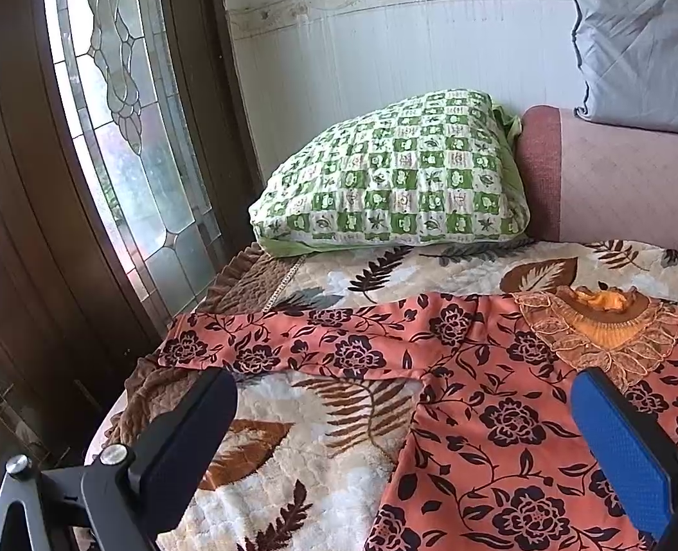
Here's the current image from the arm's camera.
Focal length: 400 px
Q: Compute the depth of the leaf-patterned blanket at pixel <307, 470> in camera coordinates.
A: 0.405 m
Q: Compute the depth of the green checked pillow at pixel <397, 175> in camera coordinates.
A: 0.676 m
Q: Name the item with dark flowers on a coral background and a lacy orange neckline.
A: It is a long-sleeved floral top or dress.
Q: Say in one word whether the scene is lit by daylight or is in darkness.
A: Daylight
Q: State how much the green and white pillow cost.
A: I can't tell the pillow's price from the photo.
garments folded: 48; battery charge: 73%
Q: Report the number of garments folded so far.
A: 48 garments
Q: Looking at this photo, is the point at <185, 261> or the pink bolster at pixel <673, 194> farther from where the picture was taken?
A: the point at <185, 261>
